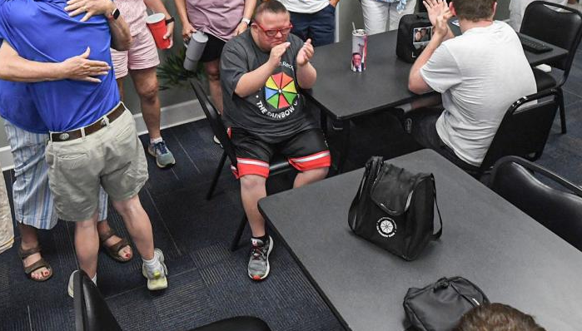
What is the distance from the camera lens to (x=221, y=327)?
2.04 meters

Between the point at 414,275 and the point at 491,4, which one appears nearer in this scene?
the point at 414,275

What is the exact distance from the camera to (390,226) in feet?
6.17

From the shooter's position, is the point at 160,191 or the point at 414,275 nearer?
the point at 414,275

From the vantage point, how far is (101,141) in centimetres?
234

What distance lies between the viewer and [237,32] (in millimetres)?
3931

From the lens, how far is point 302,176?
9.90ft

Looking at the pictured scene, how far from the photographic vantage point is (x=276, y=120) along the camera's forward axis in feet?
9.65

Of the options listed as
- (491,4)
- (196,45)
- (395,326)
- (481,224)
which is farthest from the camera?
(196,45)

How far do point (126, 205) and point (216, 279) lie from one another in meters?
0.63

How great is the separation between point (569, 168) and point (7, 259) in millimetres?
3300

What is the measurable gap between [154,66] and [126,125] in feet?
4.94

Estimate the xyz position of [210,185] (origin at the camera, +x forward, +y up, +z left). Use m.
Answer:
(3.72, -0.12, 0.50)

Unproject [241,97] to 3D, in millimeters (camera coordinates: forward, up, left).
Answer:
(2904, 332, 246)

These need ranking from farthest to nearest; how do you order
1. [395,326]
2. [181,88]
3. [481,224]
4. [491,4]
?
[181,88]
[491,4]
[481,224]
[395,326]

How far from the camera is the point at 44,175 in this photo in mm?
2869

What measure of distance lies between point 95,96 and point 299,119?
1.07 m

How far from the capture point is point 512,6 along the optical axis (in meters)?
4.88

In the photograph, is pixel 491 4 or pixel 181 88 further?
pixel 181 88

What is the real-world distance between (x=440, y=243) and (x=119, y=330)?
3.35 ft

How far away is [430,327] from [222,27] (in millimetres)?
2767

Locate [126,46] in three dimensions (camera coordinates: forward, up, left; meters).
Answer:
(2.53, 0.51, 0.71)

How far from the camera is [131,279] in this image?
298 cm
